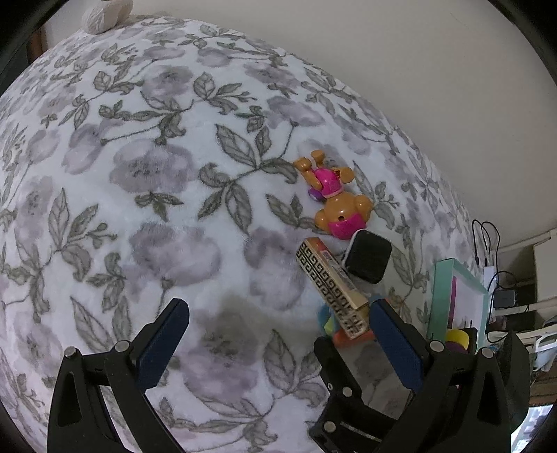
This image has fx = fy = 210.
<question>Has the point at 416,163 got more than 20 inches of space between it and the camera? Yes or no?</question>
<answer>no</answer>
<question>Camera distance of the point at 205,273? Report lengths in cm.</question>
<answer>~14.1 centimeters</answer>
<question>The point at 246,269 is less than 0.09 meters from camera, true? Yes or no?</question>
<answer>no</answer>
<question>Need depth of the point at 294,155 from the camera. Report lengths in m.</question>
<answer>~0.191 meters</answer>
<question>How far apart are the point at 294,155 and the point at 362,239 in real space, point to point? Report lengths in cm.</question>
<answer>~10.1 centimeters</answer>
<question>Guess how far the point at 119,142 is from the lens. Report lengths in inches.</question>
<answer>~5.3 inches</answer>
